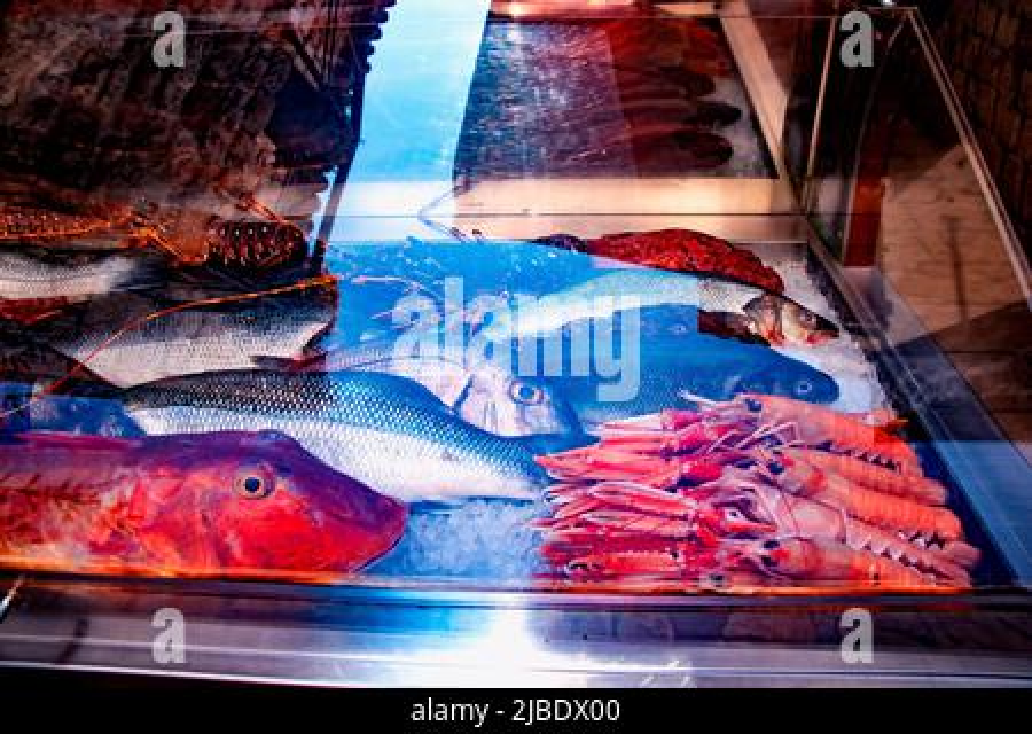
1. Does the gap between the lens and point x=35, y=622 exceed 60 centimetres?
Yes
2. How far back from the lens is the pile of pink prawn? Give it in centimeters. Answer in a sentence.
The depth is 84.0 centimetres.
3. How far away does point x=127, y=322 sit from the point where this was shot? Give it in centimeters. Tell me briefly.
Somewhere near 98.4 centimetres.
